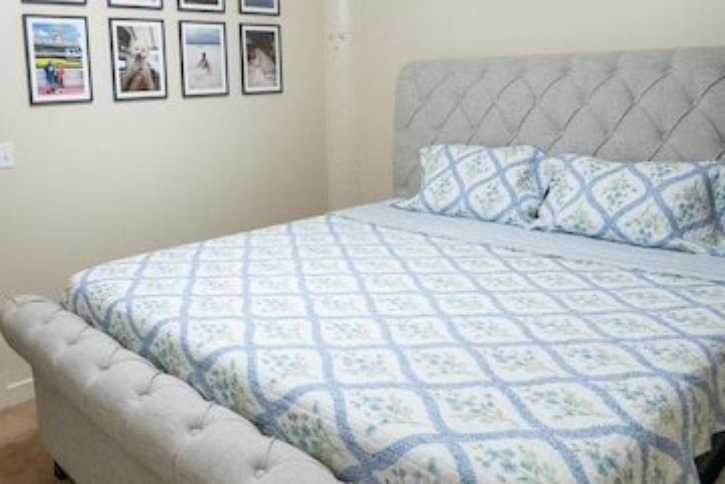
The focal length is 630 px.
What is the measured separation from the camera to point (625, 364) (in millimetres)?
1583

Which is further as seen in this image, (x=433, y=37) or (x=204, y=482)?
(x=433, y=37)

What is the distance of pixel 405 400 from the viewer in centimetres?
141

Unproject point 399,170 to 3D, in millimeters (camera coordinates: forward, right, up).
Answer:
(3689, 204, 424)

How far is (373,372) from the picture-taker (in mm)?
1532

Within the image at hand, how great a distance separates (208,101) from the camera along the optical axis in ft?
11.1

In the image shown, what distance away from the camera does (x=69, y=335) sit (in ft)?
6.50

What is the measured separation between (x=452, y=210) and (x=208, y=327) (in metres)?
1.61

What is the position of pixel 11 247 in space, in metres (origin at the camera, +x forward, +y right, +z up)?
(2.72, -1.60, -0.02)

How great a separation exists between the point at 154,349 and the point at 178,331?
12 centimetres

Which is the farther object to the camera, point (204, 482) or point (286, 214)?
point (286, 214)

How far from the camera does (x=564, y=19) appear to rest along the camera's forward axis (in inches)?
123

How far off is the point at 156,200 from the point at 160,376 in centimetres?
172

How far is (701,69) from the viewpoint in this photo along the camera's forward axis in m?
2.67

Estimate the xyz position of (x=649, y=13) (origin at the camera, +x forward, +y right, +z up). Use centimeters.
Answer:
(290, 127, 103)

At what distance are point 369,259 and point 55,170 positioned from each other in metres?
1.57

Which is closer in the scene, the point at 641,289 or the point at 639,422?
the point at 639,422

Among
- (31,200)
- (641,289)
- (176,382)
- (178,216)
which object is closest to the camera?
(176,382)

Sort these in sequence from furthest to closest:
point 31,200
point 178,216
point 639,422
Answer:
point 178,216, point 31,200, point 639,422

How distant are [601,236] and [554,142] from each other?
2.06 feet

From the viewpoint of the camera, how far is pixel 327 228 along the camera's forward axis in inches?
114

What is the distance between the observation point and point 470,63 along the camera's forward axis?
3.34 m

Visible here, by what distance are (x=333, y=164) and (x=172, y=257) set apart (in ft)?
6.29
